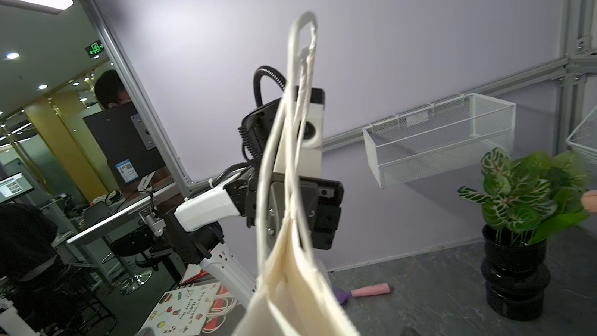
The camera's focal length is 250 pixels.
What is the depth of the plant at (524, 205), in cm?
44.3
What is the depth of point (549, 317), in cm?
49.9
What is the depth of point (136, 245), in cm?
149.8
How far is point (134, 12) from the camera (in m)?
0.637
